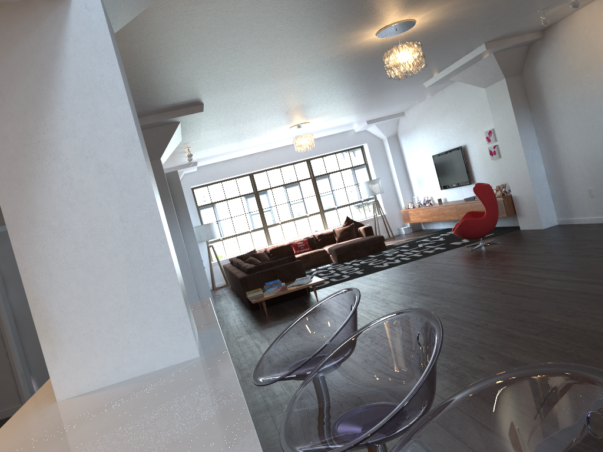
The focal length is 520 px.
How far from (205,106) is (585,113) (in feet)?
17.6

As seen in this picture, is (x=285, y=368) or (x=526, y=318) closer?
(x=285, y=368)

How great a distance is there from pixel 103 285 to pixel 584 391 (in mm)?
1889

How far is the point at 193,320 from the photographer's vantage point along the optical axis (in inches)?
108

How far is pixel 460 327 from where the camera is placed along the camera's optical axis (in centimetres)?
457

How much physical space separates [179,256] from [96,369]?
205 inches

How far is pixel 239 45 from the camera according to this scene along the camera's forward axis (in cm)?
489

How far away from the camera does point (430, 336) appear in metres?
1.36

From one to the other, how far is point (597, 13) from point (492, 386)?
752cm

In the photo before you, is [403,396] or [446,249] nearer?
[403,396]

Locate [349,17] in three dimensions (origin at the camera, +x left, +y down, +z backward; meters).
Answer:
(-0.45, -1.97, -4.95)

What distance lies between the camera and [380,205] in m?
14.0

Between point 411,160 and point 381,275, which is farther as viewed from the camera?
point 411,160

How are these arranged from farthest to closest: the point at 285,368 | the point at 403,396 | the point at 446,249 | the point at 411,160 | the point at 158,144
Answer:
the point at 411,160, the point at 446,249, the point at 158,144, the point at 285,368, the point at 403,396

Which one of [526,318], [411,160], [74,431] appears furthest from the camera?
[411,160]

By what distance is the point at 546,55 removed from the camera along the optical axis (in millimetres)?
7895

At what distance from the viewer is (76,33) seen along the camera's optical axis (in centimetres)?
221

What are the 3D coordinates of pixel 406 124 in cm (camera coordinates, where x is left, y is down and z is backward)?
(-260, -252, -1297)

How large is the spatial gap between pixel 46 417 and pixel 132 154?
109 cm

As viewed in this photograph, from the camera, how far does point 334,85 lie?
25.4 ft

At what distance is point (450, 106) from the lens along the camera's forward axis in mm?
10822

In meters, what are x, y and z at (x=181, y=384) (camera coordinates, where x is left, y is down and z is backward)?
(0.44, 0.58, -1.92)

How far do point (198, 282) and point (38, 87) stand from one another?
6.04 metres
